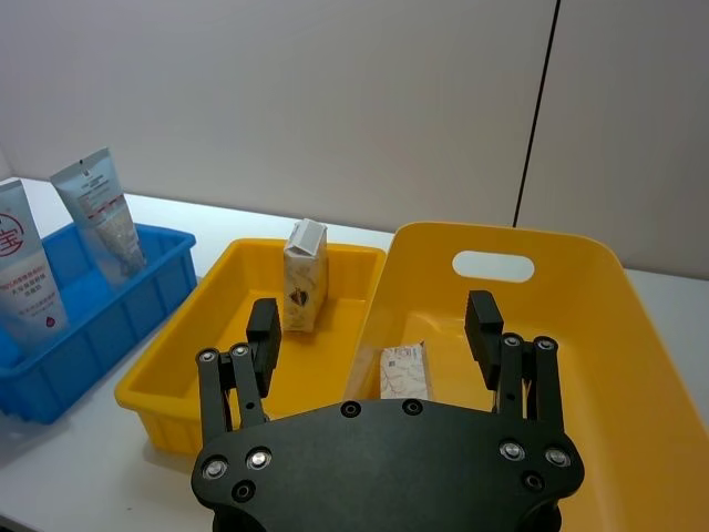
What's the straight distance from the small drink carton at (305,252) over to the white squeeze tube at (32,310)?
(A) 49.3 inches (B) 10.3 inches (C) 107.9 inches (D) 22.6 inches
B
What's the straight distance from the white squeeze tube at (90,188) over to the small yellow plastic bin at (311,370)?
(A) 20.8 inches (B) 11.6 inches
B
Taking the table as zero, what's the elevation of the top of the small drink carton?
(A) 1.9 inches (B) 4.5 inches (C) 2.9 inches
B
